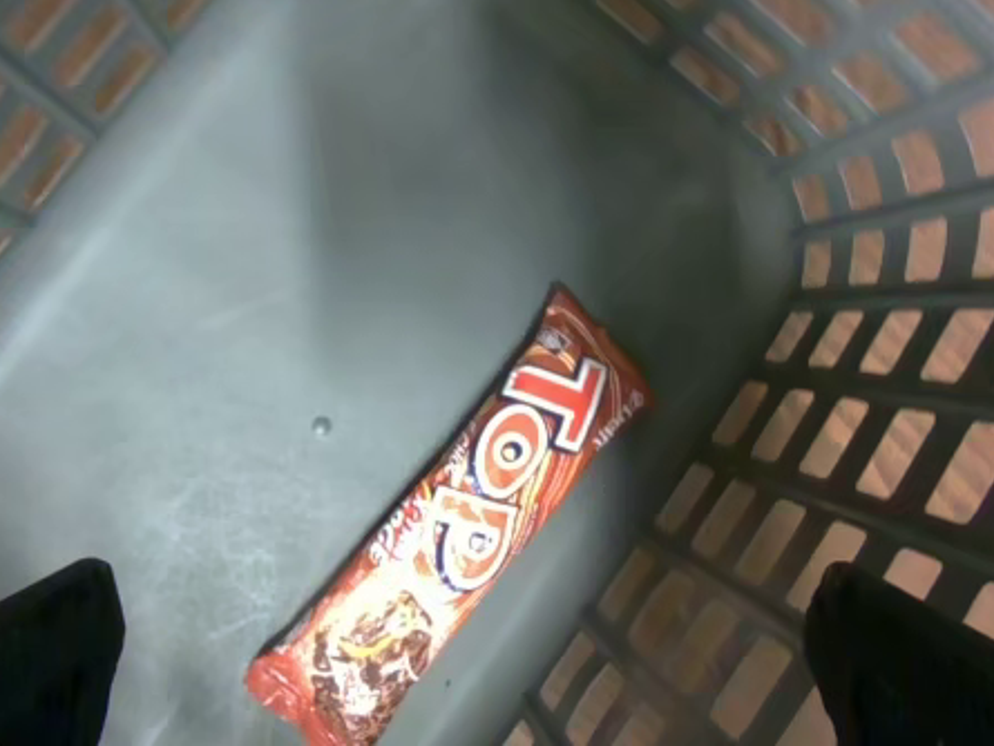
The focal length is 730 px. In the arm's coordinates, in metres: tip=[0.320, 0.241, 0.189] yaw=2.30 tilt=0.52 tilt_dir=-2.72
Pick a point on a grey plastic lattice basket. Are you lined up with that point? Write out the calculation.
Grey plastic lattice basket: at (803, 139)
Where the gripper would land: (375, 452)
Error right in the image ≈ 0.145 m
Error up in the image ≈ 0.113 m
Image right, in the arm's axes = (cos(yaw), sin(yaw)) = (cos(2.30), sin(2.30)) = (-0.666, 0.746)
Image up, in the arm's axes = (-sin(yaw), cos(yaw)) = (-0.746, -0.666)
Move = error right × image right + error up × image up = 0.145 × (-0.666, 0.746) + 0.113 × (-0.746, -0.666) = (-0.181, 0.033) m
Goal = tip + move = (0.320, 0.241) + (-0.181, 0.033) = (0.139, 0.274) m
Length of the move = √((-0.181)² + 0.033²) = 0.184 m
Lined up (within 0.02 m)? 0.184 ≥ 0.02, so no
